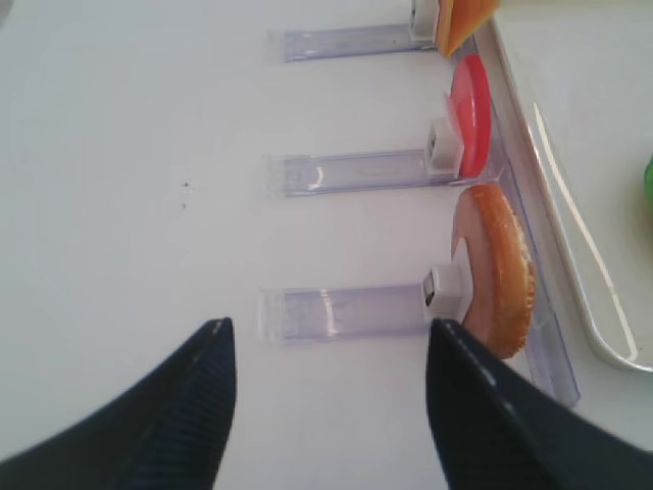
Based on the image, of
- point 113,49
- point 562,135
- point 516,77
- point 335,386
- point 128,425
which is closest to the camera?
point 128,425

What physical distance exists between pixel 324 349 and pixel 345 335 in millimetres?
16

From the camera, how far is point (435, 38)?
44.1cm

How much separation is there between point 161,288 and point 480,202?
21.7 centimetres

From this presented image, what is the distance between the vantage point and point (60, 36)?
0.493 meters

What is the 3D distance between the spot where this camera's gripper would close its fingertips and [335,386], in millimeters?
193

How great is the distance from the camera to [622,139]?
37.8 cm

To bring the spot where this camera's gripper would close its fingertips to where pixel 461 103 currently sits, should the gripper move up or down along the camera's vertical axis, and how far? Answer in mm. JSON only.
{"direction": "up", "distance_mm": 108}

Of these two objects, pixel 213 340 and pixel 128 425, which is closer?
pixel 128 425

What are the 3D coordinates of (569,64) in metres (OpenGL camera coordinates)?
(0.202, 0.132, -0.420)

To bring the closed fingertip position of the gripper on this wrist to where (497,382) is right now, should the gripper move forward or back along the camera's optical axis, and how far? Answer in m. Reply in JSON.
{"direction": "back", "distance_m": 0.034}

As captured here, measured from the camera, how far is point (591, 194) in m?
0.357

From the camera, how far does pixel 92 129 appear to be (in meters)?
0.425

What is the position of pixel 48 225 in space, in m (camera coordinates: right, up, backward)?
(-0.208, -0.002, -0.376)

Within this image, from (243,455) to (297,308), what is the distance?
9.1 cm

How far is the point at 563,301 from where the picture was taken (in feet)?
1.047

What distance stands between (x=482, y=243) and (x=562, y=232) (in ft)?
0.404

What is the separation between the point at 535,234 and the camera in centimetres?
34.5

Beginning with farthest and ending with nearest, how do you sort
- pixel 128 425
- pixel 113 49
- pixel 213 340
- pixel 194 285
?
1. pixel 113 49
2. pixel 194 285
3. pixel 213 340
4. pixel 128 425

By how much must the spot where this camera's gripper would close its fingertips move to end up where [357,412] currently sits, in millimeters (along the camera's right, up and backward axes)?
(16, -82, -170)

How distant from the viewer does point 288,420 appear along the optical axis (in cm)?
29.2

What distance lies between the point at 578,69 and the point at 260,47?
0.276 m

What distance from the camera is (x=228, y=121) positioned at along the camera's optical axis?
0.420 m

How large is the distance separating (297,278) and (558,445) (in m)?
0.277

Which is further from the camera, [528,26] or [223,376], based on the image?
[528,26]

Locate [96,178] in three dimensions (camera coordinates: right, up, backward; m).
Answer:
(-0.182, 0.035, -0.396)

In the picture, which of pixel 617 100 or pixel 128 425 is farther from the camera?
pixel 617 100
